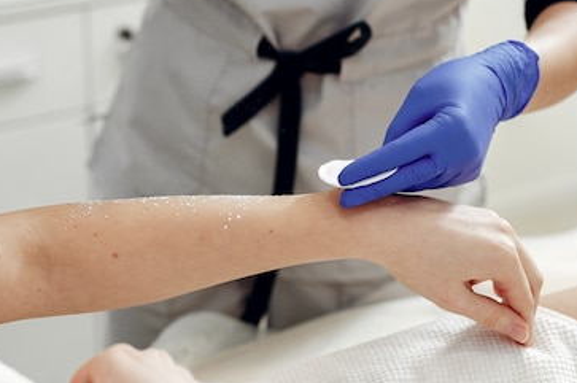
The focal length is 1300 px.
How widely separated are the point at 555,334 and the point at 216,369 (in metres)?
0.39

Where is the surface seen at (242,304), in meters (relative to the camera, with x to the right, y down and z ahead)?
(-0.06, 0.14, 1.65)

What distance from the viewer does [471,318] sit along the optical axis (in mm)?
1251

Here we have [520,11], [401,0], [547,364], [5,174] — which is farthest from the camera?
[520,11]

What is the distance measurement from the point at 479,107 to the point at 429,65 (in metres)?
0.31

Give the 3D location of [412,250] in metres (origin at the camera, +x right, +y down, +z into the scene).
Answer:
(0.12, 0.06, 1.25)

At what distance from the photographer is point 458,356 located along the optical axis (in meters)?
1.25

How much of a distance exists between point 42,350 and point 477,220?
1298 mm

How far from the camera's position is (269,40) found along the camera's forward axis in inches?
60.5

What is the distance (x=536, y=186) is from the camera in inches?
129

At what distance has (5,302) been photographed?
1210 millimetres

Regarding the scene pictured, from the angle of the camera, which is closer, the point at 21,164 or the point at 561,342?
the point at 561,342

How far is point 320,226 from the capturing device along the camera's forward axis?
4.18 feet

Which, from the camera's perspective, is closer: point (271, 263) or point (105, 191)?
point (271, 263)

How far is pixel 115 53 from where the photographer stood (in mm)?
2384

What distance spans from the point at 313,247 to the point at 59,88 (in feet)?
3.90

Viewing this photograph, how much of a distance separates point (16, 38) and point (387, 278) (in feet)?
3.09

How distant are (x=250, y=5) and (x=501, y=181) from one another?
1802mm

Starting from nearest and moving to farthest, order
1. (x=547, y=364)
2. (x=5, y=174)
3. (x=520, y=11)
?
(x=547, y=364) → (x=5, y=174) → (x=520, y=11)

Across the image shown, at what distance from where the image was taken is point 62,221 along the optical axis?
125 cm

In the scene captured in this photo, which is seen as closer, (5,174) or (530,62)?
(530,62)

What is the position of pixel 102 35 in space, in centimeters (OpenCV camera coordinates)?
(-34, -28, 236)

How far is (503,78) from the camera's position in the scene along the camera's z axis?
1.36m
